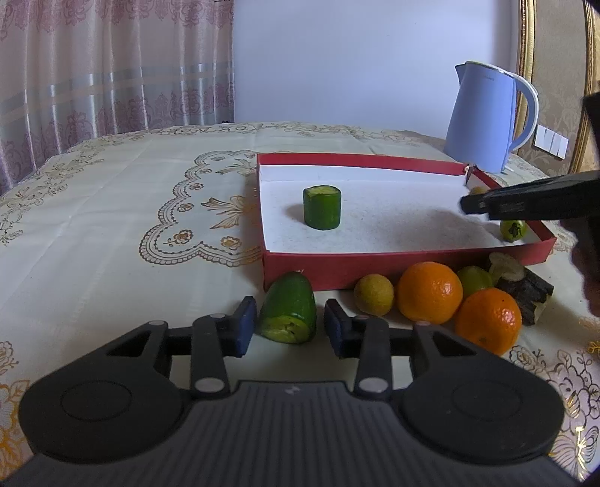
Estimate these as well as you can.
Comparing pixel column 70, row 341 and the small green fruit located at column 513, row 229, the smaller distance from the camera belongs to pixel column 70, row 341.
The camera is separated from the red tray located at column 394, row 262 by 16.9 centimeters.
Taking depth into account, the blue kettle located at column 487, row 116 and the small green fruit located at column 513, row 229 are 33.7 centimeters apart.
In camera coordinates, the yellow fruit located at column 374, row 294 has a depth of 15.7 centimeters.
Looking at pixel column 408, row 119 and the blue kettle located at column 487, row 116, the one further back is pixel column 408, row 119.
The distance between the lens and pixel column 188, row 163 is 37.8 centimeters.
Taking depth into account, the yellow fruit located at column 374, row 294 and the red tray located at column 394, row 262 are 2.7 centimeters apart.
